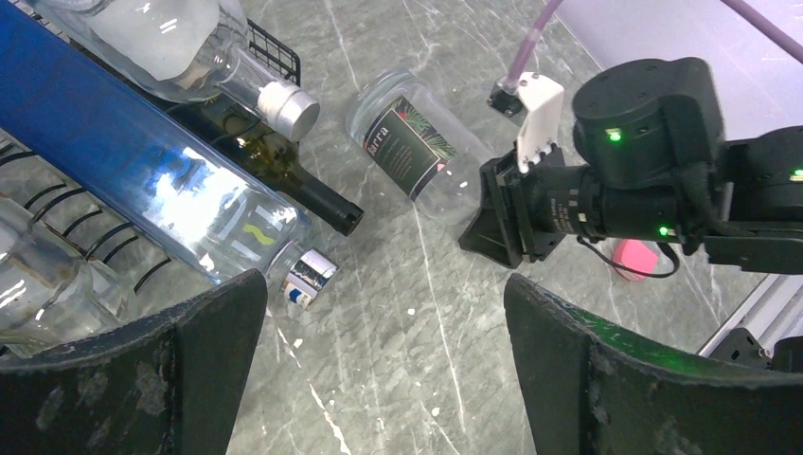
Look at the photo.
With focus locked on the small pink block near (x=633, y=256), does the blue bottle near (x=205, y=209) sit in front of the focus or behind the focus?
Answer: In front of the focus.
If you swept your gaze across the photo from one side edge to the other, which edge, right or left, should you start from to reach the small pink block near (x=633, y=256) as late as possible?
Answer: Left.
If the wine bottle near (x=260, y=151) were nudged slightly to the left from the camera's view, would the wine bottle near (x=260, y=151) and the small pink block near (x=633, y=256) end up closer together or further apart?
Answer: Further apart.
